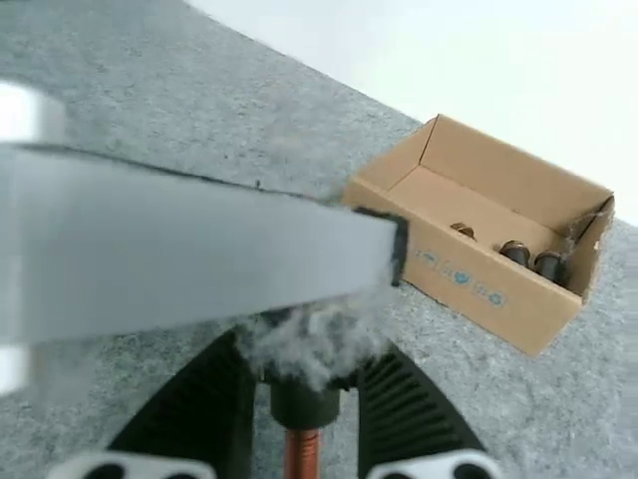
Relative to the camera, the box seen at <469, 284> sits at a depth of 10 in.
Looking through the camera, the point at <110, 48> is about 19 in away.
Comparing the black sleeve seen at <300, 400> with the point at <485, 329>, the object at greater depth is the point at <485, 329>.
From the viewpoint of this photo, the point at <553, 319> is 10 in away.
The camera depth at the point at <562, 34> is 15 in.
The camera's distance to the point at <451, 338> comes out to 10 in.
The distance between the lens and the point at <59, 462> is 7 in.
